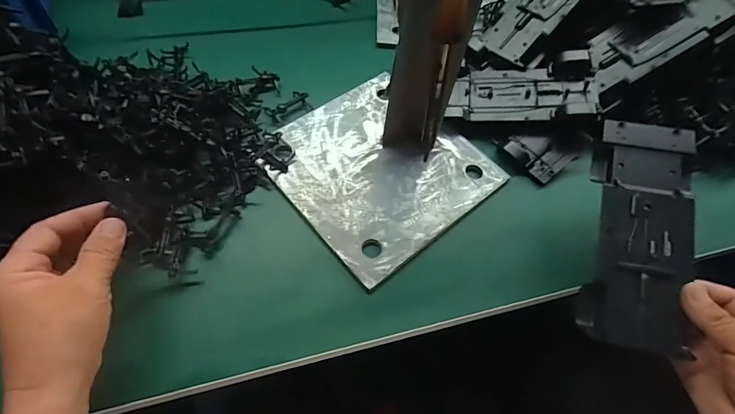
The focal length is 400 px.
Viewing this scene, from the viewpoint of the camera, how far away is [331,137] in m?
0.431

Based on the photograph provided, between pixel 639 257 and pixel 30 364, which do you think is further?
pixel 639 257

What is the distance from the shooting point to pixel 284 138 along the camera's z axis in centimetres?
42.6

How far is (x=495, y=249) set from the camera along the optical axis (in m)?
0.389

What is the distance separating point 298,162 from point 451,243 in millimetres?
172

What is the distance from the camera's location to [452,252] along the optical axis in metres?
0.378

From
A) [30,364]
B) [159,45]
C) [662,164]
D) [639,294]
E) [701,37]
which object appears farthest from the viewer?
[159,45]

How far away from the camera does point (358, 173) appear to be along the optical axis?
1.337 ft

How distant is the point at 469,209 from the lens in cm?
39.6

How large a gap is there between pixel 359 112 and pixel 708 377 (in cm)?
37.9

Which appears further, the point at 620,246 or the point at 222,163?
the point at 222,163

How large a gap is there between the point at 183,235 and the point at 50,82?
15.7cm

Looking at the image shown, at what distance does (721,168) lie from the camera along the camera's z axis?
474 millimetres

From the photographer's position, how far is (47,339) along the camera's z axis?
9.00 inches

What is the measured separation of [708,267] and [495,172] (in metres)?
0.844

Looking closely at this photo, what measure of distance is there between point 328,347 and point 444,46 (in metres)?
0.255

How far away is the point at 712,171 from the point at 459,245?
34.5cm

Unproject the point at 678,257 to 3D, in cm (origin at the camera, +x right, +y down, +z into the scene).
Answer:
(23.8, 3.9, 31.1)

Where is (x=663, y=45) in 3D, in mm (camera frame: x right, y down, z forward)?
(307, -168, 422)

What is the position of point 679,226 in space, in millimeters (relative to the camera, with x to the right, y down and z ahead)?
(248, 16, 323)

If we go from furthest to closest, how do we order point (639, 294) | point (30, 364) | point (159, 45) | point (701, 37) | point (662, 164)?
1. point (159, 45)
2. point (701, 37)
3. point (662, 164)
4. point (639, 294)
5. point (30, 364)

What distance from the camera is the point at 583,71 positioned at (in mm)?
439
